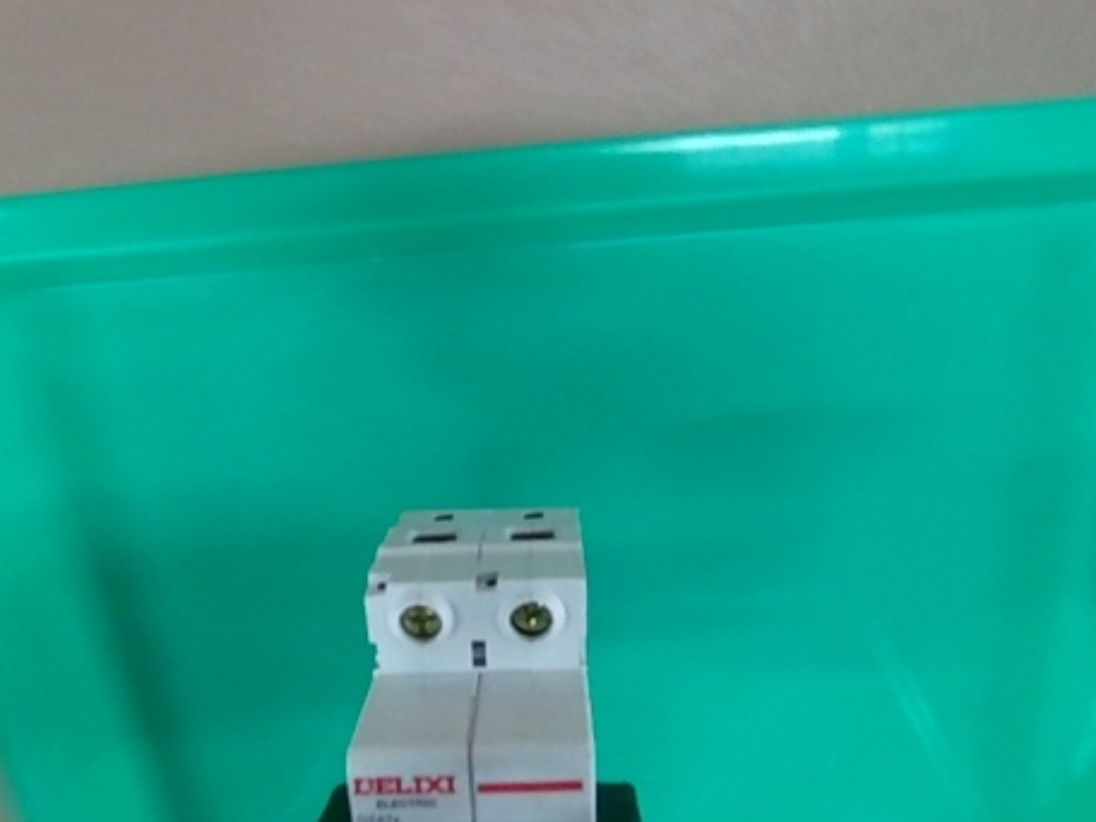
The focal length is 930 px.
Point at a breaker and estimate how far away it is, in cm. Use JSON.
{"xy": [472, 765], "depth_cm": 13.3}
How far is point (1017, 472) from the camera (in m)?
0.243
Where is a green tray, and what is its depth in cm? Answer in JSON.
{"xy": [904, 404], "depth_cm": 23.7}
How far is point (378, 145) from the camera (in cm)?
22.0
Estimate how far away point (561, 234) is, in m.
0.224
